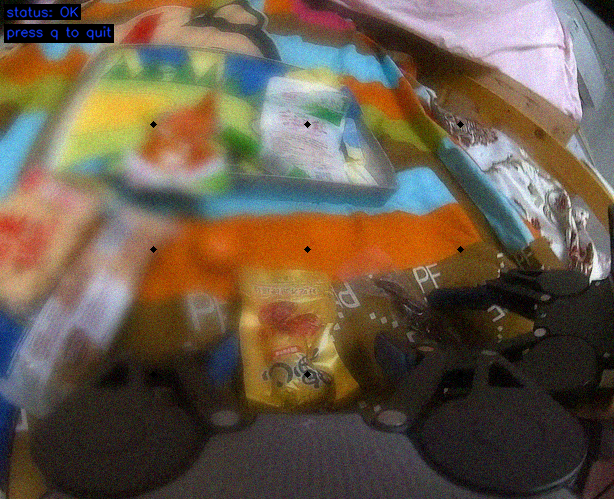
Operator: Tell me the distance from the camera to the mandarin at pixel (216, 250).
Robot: Roughly 6.8 inches.
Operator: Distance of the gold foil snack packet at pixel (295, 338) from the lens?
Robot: Roughly 5.8 inches.
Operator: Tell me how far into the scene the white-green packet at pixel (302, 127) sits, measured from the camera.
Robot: Roughly 11.5 inches.
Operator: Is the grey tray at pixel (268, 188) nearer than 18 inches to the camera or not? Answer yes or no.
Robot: Yes.
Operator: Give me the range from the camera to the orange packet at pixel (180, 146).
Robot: Roughly 6.9 inches.
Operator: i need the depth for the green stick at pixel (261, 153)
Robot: Roughly 9.8 inches.
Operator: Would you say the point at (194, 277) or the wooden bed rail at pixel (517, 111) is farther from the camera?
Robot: The wooden bed rail at pixel (517, 111).
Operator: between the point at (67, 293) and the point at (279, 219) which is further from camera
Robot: The point at (279, 219).
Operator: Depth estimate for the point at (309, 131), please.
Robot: Roughly 11.6 inches.
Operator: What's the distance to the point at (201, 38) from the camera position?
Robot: Roughly 11.7 inches.
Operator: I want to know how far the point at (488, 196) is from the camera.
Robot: Roughly 12.3 inches.
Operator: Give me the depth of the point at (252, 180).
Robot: Roughly 8.4 inches.
